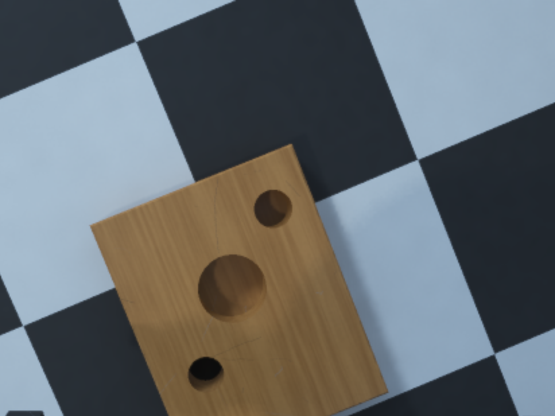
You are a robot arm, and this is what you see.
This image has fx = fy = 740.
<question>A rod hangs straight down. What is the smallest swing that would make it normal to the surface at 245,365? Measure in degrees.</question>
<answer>about 0°</answer>
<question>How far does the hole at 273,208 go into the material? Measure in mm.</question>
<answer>about 10 millimeters</answer>
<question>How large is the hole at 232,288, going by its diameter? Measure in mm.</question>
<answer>about 16 millimeters</answer>
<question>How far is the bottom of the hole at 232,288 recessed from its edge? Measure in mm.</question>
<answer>about 9 millimeters</answer>
